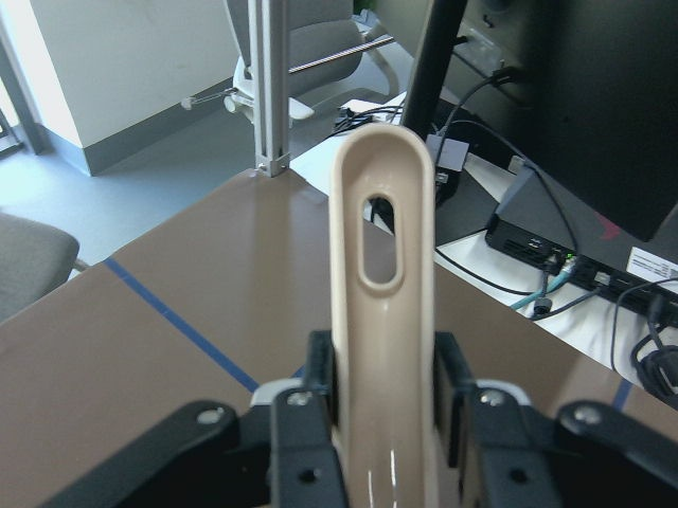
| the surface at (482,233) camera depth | 676 mm |
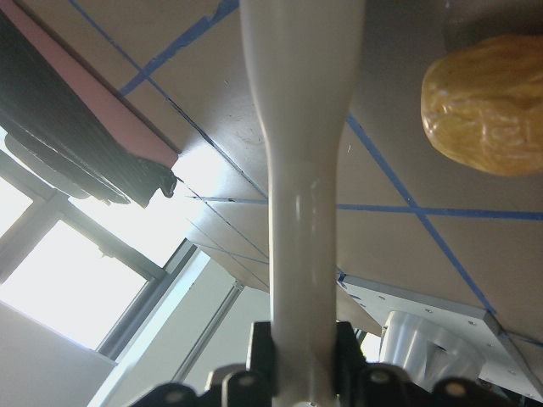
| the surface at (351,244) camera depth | 527 mm |
